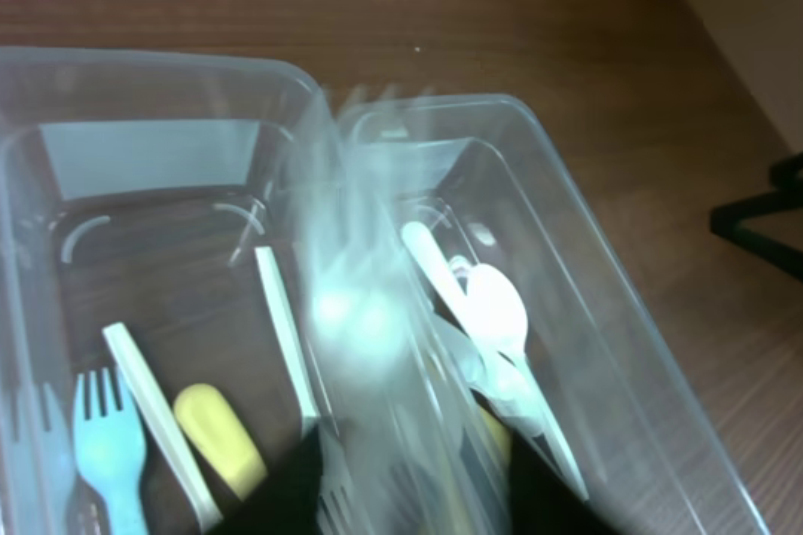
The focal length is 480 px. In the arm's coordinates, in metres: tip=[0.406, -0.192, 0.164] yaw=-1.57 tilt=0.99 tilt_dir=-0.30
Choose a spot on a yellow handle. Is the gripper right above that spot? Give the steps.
Yellow handle: pixel (207, 421)
Going straight down, the gripper lands at: (267, 481)
Gap right in the image ≈ -0.033 m
Gap up in the image ≈ 0.025 m
Image right, in the arm's axes = (cos(yaw), sin(yaw)) = (cos(-1.57), sin(-1.57)) = (0.001, -1.000)
Image up, in the arm's axes = (-sin(yaw), cos(yaw)) = (1.000, 0.001)
Move = gap right · image right + gap up · image up = -0.033 · (0.001, -1.000) + 0.025 · (1.000, 0.001) = (0.025, 0.033) m
New position = tip + move = (0.406, -0.192) + (0.025, 0.033) = (0.431, -0.159) m
Distance to move = √(0.025² + 0.033²) = 0.041 m
Lined up (within 0.02 m)? 0.041 ≥ 0.02, so no
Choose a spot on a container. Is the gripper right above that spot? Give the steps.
Container: pixel (479, 179)
Going straight down, the gripper lands at: (267, 481)
Gap right in the image ≈ 0.106 m
Gap up in the image ≈ 0.191 m
Image right, in the arm's axes = (cos(yaw), sin(yaw)) = (cos(-1.57), sin(-1.57)) = (0.001, -1.000)
Image up, in the arm's axes = (-sin(yaw), cos(yaw)) = (1.000, 0.001)
Move = gap right · image right + gap up · image up = 0.106 · (0.001, -1.000) + 0.191 · (1.000, 0.001) = (0.191, -0.106) m
New position = tip + move = (0.406, -0.192) + (0.191, -0.106) = (0.597, -0.298) m
Distance to move = √(0.191² + (-0.106)²) = 0.218 m
Lined up (within 0.02 m)? 0.218 ≥ 0.02, so no
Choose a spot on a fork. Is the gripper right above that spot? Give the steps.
Fork: pixel (109, 433)
Going straight down, the gripper lands at: (267, 481)
Gap right in the image ≈ -0.073 m
Gap up in the image ≈ 0.017 m
Image right, in the arm's axes = (cos(yaw), sin(yaw)) = (cos(-1.57), sin(-1.57)) = (0.001, -1.000)
Image up, in the arm's axes = (-sin(yaw), cos(yaw)) = (1.000, 0.001)
Move = gap right · image right + gap up · image up = -0.073 · (0.001, -1.000) + 0.017 · (1.000, 0.001) = (0.017, 0.073) m
New position = tip + move = (0.406, -0.192) + (0.017, 0.073) = (0.423, -0.119) m
Distance to move = √(0.017² + 0.073²) = 0.075 m
Lined up (within 0.02 m)? 0.075 ≥ 0.02, so no
